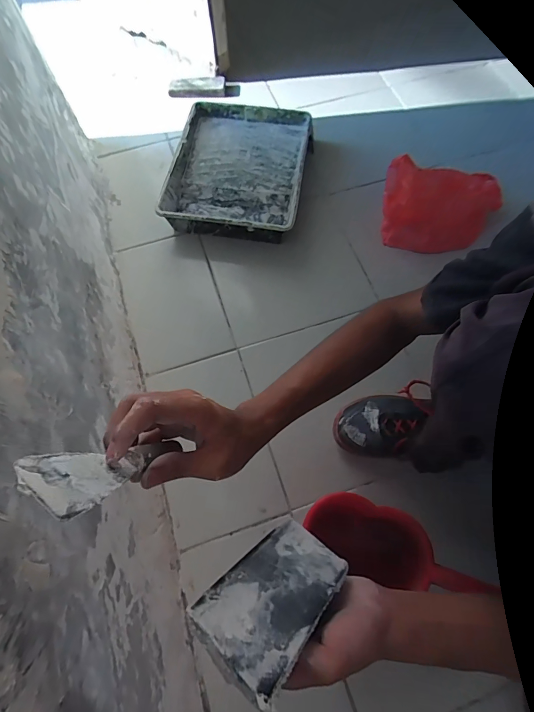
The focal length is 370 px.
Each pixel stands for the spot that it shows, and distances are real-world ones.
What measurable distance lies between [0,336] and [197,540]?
0.417 m

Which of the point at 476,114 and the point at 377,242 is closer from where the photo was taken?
the point at 377,242

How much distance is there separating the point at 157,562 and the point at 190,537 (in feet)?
0.264

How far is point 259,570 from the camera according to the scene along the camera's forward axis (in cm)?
30.5

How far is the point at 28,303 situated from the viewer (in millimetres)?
394

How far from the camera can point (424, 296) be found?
15.15 inches

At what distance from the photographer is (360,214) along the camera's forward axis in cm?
82.3

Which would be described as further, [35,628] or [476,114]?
[476,114]

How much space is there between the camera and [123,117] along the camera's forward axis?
1080mm

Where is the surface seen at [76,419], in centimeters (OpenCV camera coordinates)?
(-21.6, 7.2, 41.9)

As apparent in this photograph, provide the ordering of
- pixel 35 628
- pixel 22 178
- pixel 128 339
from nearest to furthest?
pixel 35 628 < pixel 22 178 < pixel 128 339

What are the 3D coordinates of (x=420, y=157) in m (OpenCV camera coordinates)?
(0.439, -0.568, 1.054)

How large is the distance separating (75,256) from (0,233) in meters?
0.202

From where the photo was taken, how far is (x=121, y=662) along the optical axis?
1.165 ft

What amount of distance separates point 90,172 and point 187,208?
234 mm

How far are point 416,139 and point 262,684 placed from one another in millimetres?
1205

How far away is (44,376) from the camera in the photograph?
0.376 meters

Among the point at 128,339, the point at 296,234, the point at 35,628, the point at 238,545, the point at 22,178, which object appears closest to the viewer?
the point at 35,628

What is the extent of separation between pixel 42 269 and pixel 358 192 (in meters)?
0.678

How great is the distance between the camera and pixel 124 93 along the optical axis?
101.4 cm

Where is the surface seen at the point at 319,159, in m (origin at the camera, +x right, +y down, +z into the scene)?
(0.123, -0.465, 0.877)

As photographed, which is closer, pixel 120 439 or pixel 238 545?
pixel 120 439

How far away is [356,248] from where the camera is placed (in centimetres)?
81.0
